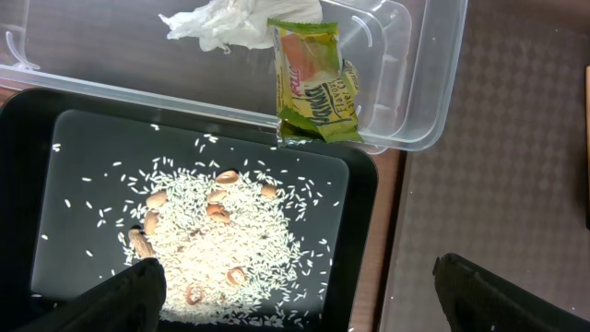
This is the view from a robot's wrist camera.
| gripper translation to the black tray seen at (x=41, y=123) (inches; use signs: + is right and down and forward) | (-8, +0, +6) |
